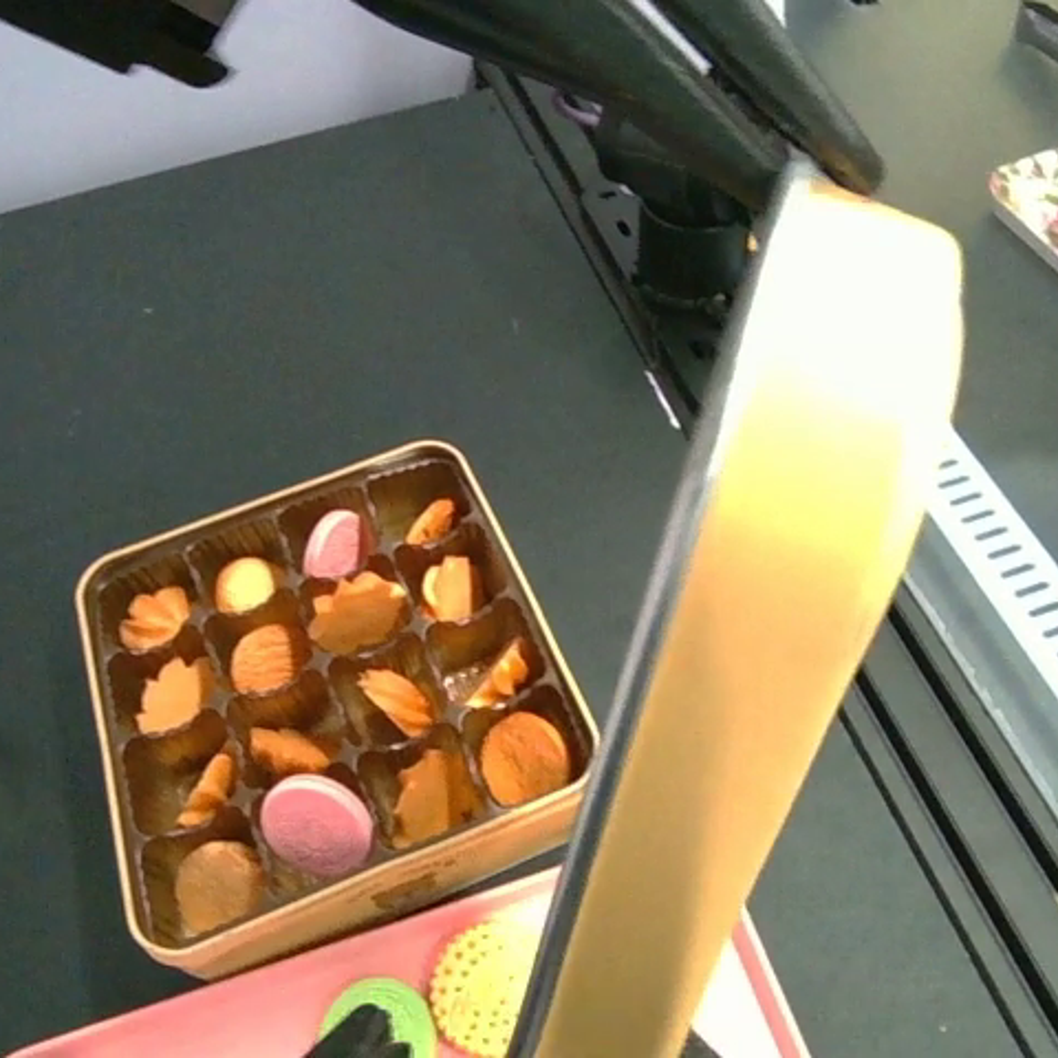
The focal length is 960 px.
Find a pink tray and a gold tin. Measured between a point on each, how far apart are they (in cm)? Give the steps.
Pink tray: pixel (245, 1015), depth: about 36.2 cm
Gold tin: pixel (441, 651), depth: about 40.7 cm
Difference across the image: about 15.1 cm
Depth difference = 40.7 - 36.2 = 4.5 cm
Total distance = sqrt(difference across the image^2 + depth difference^2) = sqrt(15.1^2 + 4.5^2) = 15.8 cm
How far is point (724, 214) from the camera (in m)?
0.48
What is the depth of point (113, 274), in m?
0.62
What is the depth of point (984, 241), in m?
0.57
